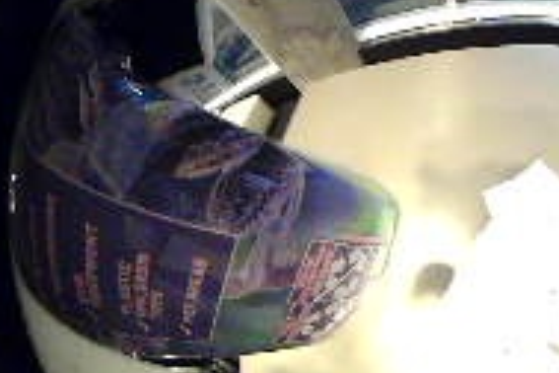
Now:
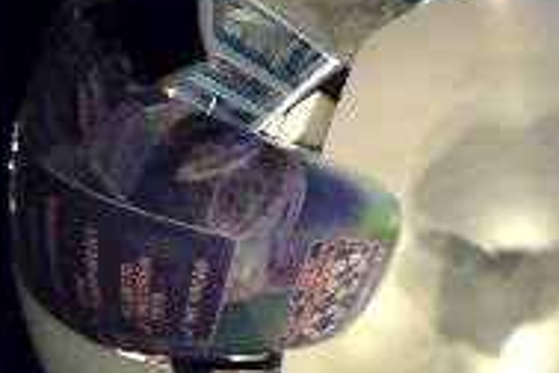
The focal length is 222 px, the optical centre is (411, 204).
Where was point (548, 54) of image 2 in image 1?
[416, 151]
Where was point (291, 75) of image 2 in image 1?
[230, 68]
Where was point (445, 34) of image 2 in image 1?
[362, 111]
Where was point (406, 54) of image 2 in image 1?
[334, 120]
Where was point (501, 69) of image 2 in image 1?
[387, 157]
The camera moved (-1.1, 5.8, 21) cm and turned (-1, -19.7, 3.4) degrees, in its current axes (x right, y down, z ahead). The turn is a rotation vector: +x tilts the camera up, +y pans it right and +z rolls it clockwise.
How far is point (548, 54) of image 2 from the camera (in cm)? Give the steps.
Same point in image 1: (416, 151)
Lens distortion: too large to triangulate
Depth by eye ~ 20.5 cm
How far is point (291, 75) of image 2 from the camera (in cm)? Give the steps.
Same point in image 1: (230, 68)
Lens distortion: too large to triangulate
Depth by eye ~ 262.5 cm
